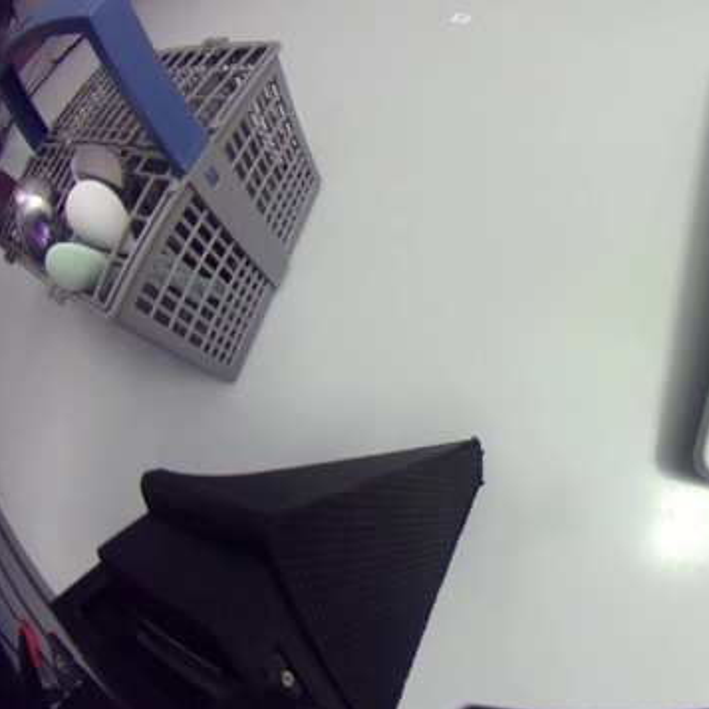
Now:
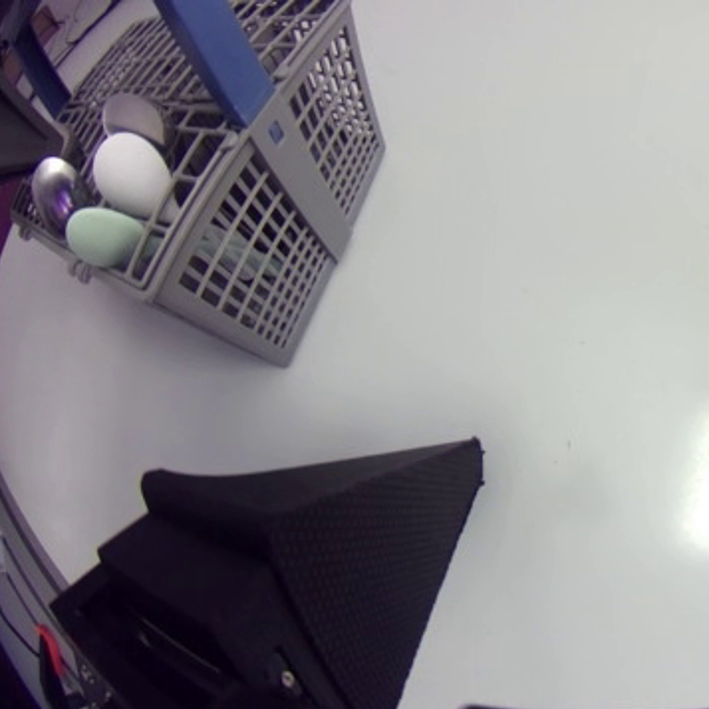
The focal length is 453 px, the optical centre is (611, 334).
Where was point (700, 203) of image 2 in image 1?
[610, 224]
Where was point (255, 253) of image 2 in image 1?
[200, 279]
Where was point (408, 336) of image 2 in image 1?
[335, 354]
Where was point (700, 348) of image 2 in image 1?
[603, 364]
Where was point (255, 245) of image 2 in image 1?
[199, 272]
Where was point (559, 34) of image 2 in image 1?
[488, 64]
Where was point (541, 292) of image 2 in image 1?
[453, 313]
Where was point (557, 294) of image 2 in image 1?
[467, 315]
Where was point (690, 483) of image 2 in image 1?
[593, 493]
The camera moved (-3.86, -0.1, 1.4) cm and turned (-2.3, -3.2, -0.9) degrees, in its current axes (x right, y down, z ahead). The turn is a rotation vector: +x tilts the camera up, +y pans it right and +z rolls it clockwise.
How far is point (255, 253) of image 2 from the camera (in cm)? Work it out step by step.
Same point in image 1: (200, 279)
Lens distortion: too large to triangulate
Depth ~ 14.0 cm
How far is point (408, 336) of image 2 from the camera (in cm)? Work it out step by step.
Same point in image 1: (335, 354)
Lens distortion: too large to triangulate
Depth ~ 21.4 cm
